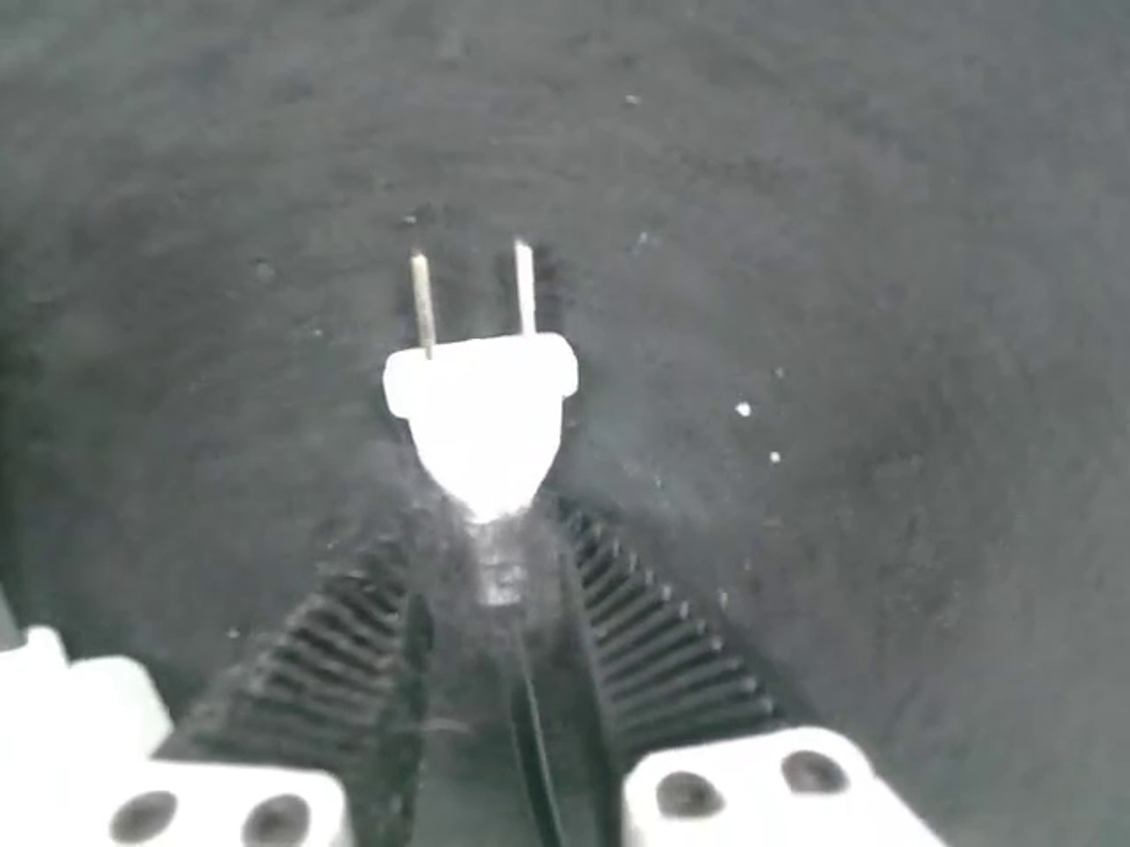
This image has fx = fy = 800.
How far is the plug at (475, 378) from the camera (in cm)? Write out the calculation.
Actual size ≈ 2.4 cm
Edges: (393, 412), (566, 342)
Size in pixels = √((566 − 393)² + (412 − 342)²) = 187 px
Depth = focal length × actual size ÷ size in pixels = 800 × 2.4 ÷ 187 = 10.3 cm
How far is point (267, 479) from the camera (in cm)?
10.9
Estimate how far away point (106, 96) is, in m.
0.091
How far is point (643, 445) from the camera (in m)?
0.113
